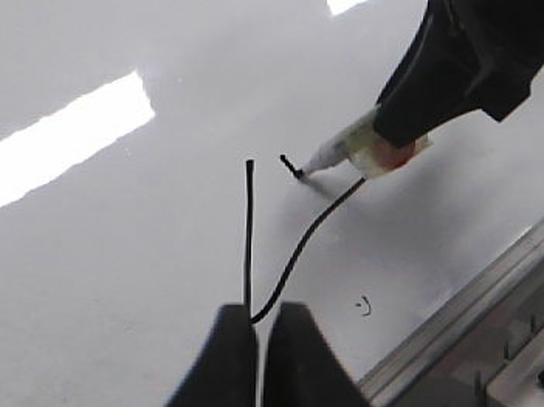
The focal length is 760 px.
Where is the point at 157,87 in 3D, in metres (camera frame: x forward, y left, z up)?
(0.466, 0.071, 0.072)

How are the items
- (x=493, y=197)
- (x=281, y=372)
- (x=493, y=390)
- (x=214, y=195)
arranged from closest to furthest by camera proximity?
(x=281, y=372), (x=214, y=195), (x=493, y=197), (x=493, y=390)

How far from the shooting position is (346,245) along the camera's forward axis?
0.460 meters

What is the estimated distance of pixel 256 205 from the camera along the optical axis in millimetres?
452

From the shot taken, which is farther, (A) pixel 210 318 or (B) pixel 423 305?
(B) pixel 423 305

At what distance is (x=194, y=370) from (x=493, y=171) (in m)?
0.466

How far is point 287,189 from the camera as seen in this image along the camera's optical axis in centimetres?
46.5

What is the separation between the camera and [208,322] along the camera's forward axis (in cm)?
40.9

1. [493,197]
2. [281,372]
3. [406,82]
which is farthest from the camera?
[493,197]

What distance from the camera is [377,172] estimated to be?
1.446 feet

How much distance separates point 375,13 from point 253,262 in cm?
23.4

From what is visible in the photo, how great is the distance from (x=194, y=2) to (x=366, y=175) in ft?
0.561

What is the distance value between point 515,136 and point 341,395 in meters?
0.496

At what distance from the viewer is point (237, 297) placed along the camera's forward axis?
421mm

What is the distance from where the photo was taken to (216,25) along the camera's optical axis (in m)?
0.504

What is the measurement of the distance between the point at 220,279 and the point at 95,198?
0.082 m

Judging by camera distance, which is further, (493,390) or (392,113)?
(493,390)

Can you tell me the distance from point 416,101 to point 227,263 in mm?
136

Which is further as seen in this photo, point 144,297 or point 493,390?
point 493,390

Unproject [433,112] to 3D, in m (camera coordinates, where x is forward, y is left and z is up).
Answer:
(0.401, -0.085, 0.048)

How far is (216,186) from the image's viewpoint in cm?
44.9

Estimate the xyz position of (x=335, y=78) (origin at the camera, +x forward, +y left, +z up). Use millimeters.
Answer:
(520, -44, 86)

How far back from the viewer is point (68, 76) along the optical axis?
447 mm
